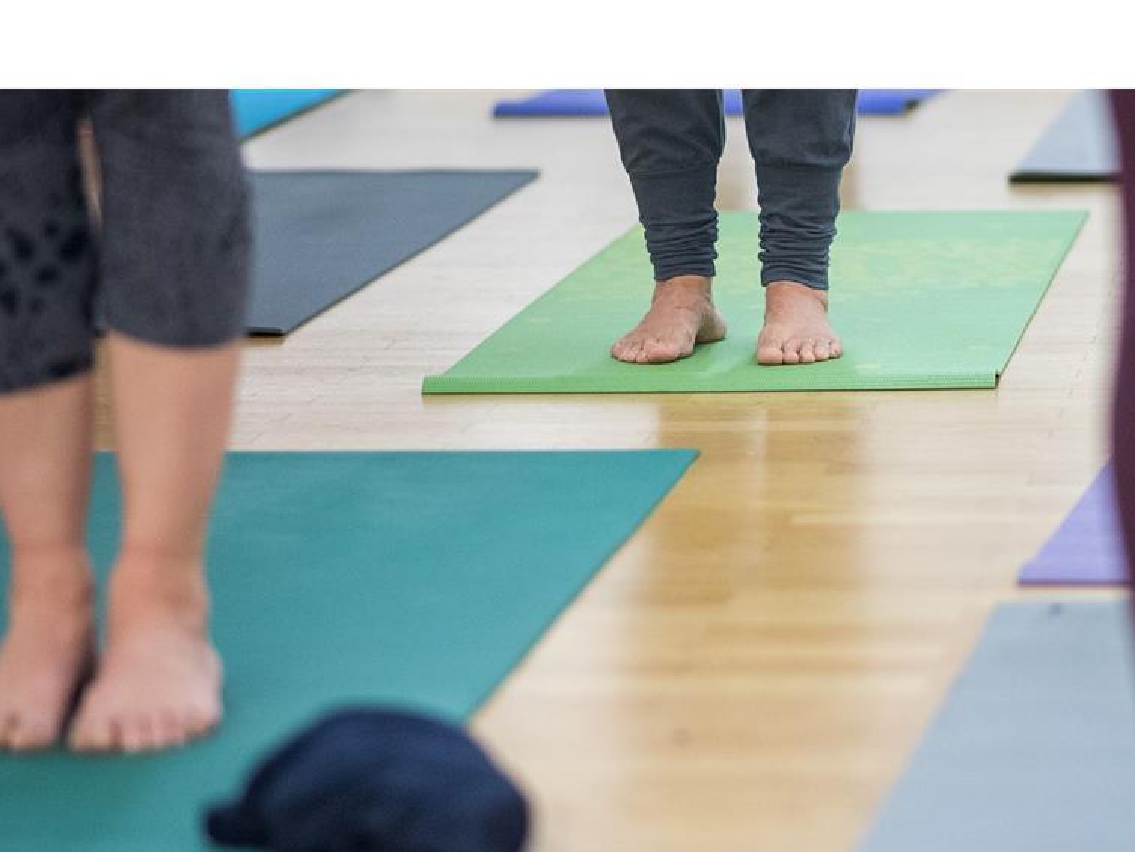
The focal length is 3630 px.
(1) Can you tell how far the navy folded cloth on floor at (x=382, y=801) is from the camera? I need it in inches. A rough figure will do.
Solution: 92 in
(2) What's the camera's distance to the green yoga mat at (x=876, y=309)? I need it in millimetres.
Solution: 3895 mm
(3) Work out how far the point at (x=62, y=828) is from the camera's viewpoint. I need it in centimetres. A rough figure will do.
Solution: 241 cm
